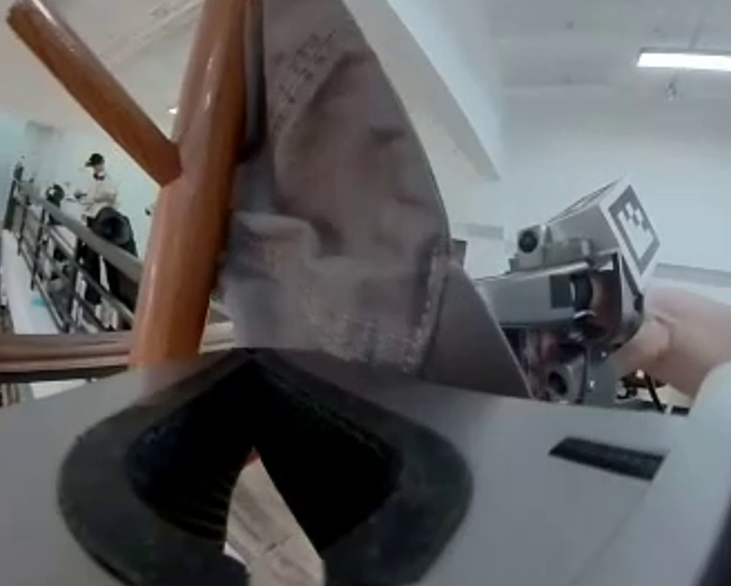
For this photo, is the spot at (161,18) or the spot at (400,14) closer to the camera? Answer in JSON.
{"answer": "spot at (400,14)"}
For this photo, is the spot at (112,235) or the spot at (471,67) closer to the camera? Answer in JSON.
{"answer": "spot at (112,235)"}
For this photo, is the spot at (112,252) or the spot at (515,96) closer to the camera? Answer in JSON.
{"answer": "spot at (112,252)"}
Give me the range from the camera to the spot at (137,25). Report lengths in m. Answer in JSON.
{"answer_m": 2.47}
What is the Euclidean distance between the spot at (161,18) and the spot at (400,14), in m? Answer in JSON.
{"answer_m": 3.17}
